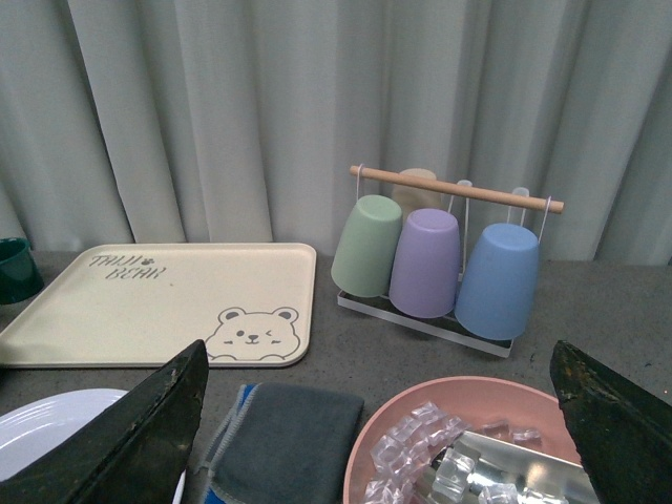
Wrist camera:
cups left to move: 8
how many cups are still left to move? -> There are 8 cups left to move.
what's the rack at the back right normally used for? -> It's for holding cups upside down so they can drain and dry.
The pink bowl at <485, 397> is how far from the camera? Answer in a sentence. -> The camera is 334 mm from the pink bowl at <485, 397>.
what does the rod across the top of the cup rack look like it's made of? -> It looks like it's made of wood.
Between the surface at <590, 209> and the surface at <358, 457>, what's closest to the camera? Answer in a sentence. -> That would be the surface at <358, 457>.
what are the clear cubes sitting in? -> the pink bowl
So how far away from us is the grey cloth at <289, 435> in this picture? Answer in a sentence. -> I'd estimate 382 mm.
